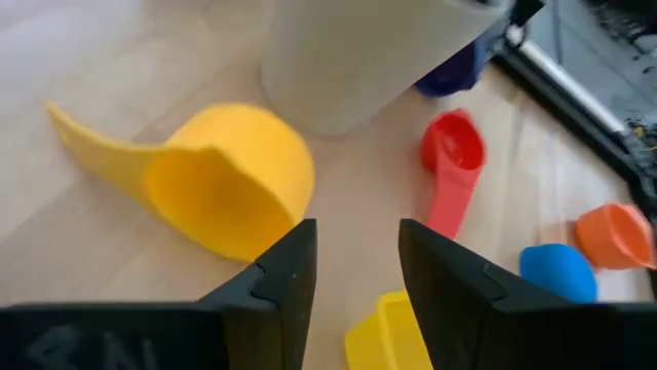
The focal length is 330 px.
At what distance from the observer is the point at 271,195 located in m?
0.132

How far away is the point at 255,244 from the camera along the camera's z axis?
182 mm

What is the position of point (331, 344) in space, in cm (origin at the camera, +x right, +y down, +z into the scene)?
(0.1, 9.4, 19.4)

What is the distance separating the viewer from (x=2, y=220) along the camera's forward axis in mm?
149

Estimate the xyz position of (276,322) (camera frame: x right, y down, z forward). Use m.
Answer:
(-0.010, 0.025, 0.060)

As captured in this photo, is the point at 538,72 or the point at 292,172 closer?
the point at 292,172

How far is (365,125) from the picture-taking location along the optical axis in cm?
29.6

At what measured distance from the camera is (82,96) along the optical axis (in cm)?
19.1

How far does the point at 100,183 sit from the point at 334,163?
0.151 metres

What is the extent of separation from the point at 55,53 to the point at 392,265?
0.825 ft

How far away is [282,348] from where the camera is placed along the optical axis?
6.8cm

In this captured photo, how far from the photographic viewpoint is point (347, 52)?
18.8 centimetres

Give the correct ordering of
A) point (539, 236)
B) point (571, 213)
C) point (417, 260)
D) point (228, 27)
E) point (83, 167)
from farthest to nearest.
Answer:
point (571, 213) > point (539, 236) > point (228, 27) > point (83, 167) > point (417, 260)

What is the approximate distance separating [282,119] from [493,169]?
24.4cm

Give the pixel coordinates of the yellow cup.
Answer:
(231, 190)

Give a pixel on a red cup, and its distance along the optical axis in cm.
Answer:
[451, 169], 28.0 cm

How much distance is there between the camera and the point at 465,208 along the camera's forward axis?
277 millimetres

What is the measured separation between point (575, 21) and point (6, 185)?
212.76 inches

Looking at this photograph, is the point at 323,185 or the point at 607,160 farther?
the point at 607,160
